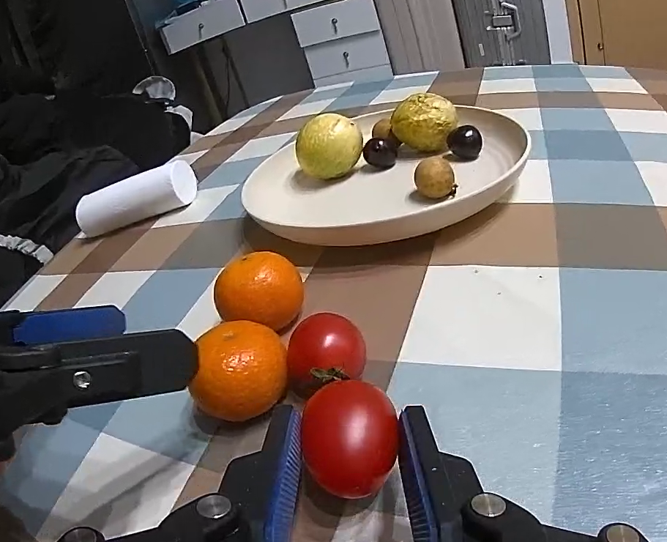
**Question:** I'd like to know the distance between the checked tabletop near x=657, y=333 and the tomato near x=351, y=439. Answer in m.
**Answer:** ~0.133 m.

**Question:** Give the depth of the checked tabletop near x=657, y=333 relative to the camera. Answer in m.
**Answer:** ~0.147 m.

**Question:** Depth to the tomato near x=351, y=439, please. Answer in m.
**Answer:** ~0.112 m.

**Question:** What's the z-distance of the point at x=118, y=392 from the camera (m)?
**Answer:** ~0.115 m.

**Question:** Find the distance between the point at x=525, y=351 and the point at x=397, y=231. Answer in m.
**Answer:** ~0.089 m.

